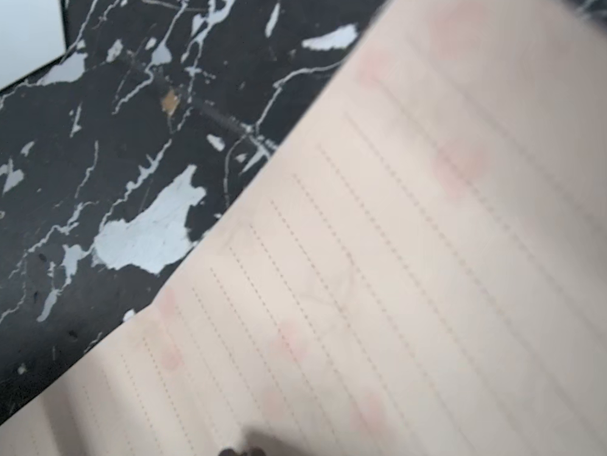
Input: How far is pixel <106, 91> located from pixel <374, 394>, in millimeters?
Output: about 124 mm
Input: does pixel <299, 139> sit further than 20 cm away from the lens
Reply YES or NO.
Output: NO
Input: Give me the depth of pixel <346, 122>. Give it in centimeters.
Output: about 11.2 cm
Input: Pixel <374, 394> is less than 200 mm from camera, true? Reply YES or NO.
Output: YES
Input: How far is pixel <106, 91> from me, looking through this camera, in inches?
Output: about 5.4 in
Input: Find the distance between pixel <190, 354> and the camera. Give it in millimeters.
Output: about 107 mm
